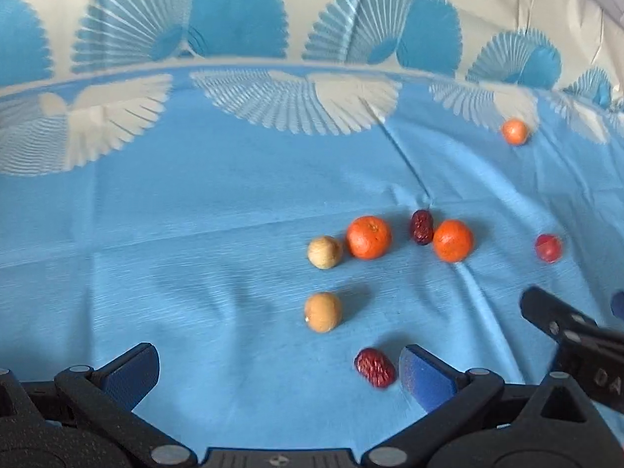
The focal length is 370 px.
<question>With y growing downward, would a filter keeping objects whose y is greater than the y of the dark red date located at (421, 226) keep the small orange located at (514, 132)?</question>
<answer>no</answer>
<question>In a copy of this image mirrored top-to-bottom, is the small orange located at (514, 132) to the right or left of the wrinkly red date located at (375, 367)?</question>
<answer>right</answer>
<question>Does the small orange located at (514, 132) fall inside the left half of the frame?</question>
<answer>no</answer>
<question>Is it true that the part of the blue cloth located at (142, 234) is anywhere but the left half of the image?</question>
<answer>no</answer>
